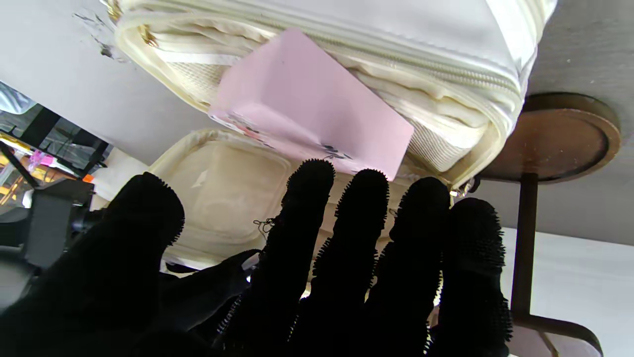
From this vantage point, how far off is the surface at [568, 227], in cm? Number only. 39.0
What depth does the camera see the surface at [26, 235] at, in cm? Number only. 14.1
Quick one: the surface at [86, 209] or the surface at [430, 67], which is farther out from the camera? surface at [86, 209]
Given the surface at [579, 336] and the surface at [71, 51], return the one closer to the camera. surface at [579, 336]
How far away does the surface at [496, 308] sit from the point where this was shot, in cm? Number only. 7.6
